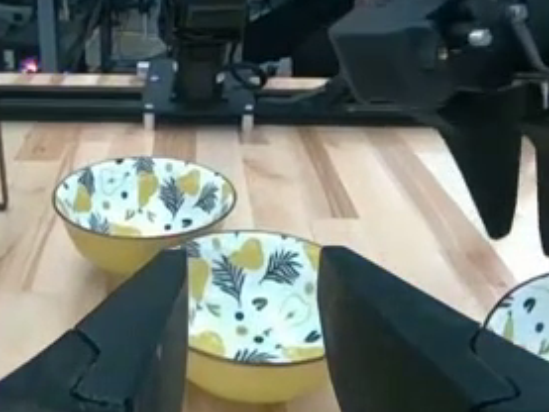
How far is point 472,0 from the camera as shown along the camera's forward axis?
24.0 centimetres

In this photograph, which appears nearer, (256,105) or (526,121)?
(526,121)

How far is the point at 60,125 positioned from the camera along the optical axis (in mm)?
691

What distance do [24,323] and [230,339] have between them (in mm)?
127

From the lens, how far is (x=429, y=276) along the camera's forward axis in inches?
18.42

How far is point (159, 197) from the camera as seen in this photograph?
18.80 inches

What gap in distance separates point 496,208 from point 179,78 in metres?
0.454

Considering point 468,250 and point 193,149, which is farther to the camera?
point 193,149

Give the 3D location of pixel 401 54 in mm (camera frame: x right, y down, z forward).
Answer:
(44, -54, 230)

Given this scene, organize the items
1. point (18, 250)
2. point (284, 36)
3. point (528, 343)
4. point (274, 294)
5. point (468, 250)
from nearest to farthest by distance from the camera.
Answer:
1. point (528, 343)
2. point (274, 294)
3. point (18, 250)
4. point (468, 250)
5. point (284, 36)

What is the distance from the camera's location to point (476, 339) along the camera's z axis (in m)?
0.076

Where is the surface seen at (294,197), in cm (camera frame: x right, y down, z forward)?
(1.5, -0.8, 56.9)

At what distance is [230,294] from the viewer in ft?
1.275

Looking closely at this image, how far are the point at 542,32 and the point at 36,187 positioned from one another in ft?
1.425

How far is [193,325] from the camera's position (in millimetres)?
370

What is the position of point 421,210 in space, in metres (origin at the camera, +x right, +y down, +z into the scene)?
(0.121, 0.003, 0.561)

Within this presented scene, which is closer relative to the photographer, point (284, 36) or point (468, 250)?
point (468, 250)

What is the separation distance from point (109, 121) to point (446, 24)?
53.5 centimetres

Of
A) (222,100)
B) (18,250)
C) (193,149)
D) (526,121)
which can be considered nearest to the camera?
(526,121)

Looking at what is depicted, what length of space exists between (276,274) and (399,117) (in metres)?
0.412

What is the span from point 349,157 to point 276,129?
101 millimetres

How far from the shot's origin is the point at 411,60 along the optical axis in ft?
0.758

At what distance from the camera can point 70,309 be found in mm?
397
